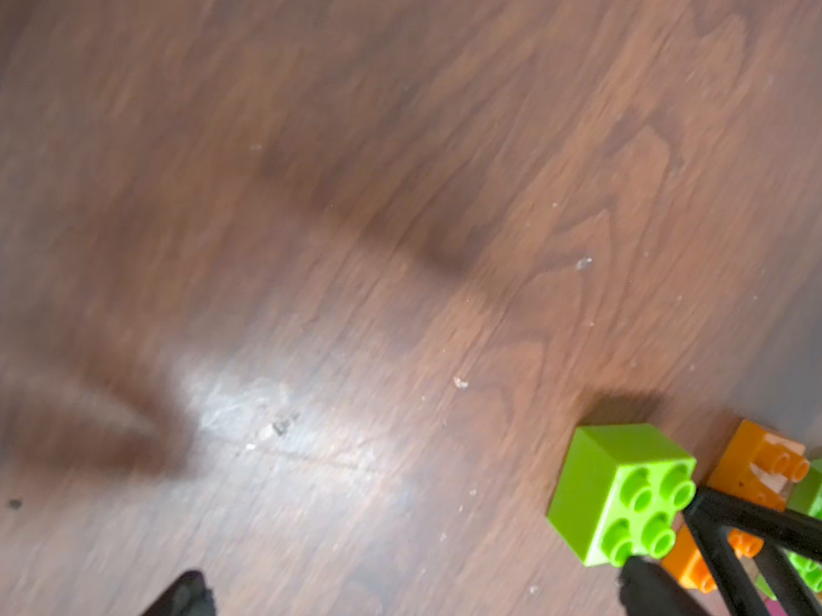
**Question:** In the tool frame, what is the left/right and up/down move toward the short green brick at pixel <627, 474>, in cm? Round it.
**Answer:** Right 6 centimetres and down 3 centimetres.

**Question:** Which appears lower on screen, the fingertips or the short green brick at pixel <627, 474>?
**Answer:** The fingertips.

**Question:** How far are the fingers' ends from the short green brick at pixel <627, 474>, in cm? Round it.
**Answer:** 8 centimetres.

